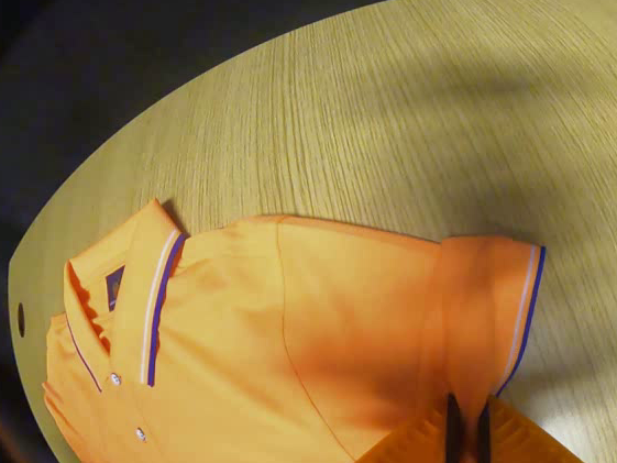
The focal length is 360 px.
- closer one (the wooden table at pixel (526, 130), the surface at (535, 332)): The surface at (535, 332).
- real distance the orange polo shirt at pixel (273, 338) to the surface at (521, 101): 7.4 inches.
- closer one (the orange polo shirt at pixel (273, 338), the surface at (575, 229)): The surface at (575, 229).
